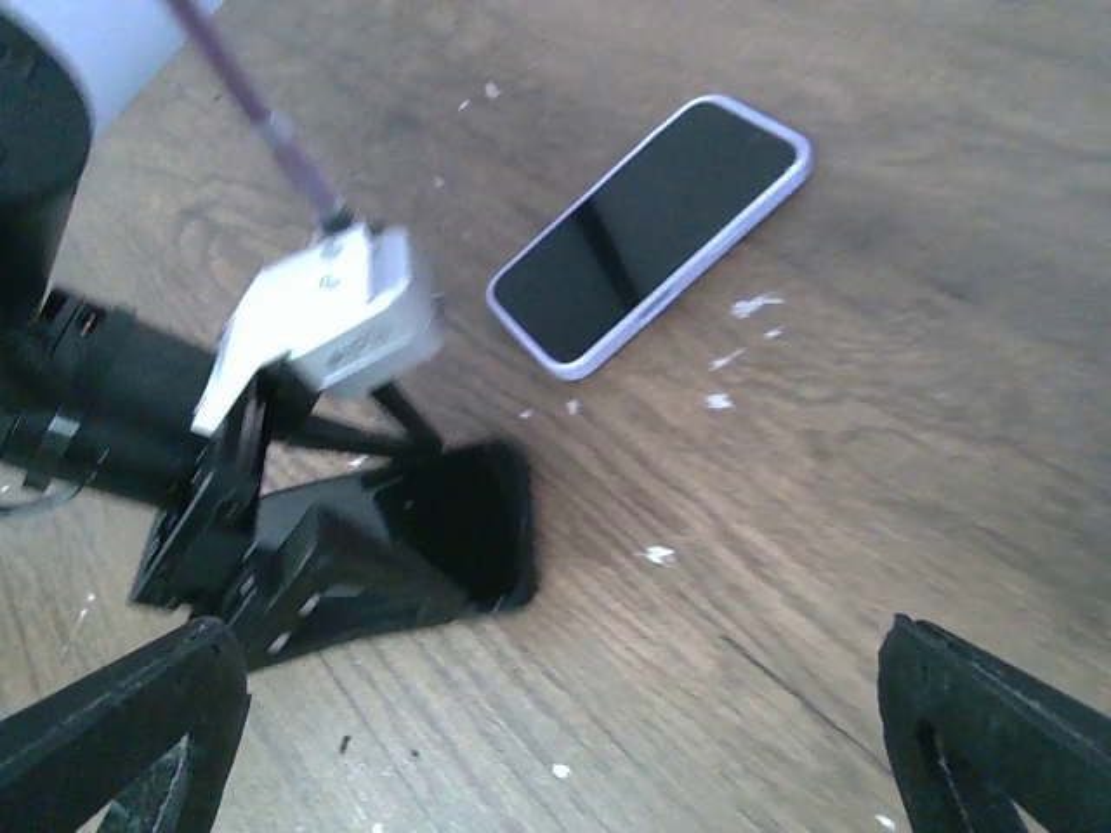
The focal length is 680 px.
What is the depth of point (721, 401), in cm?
27.6
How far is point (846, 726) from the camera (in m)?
0.214
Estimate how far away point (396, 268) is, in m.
0.191
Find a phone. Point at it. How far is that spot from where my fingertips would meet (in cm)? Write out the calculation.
Where the fingertips would meet: at (563, 661), depth ≈ 9.5 cm
Phone: at (712, 172), depth ≈ 30.9 cm
Forward = object depth − fingertip depth = 30.9 − 9.5 = 21.4 cm
Right of the fingertips ≈ 7.2 cm
Down from the fingertips ≈ -14.6 cm
Distance = √(forward² + right² + down²) = √(21.4² + 7.2² + (-14.6)²) = 26.9 cm
